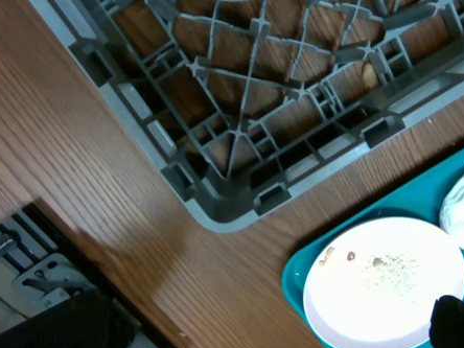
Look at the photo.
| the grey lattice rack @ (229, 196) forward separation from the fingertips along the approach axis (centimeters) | 19 |
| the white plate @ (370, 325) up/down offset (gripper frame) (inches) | down: 10 |
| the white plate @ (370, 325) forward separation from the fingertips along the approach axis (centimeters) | 23 |
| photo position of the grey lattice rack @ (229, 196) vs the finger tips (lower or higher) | higher |
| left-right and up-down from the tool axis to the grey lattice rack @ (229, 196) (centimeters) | left: 4, then down: 6 |
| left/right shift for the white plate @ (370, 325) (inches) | right: 5 |
